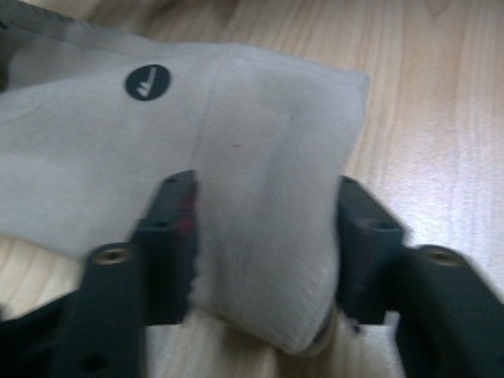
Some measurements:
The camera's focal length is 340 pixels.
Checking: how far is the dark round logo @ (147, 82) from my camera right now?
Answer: 4.5 inches.
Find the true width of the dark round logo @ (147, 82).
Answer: 0.6 inches.
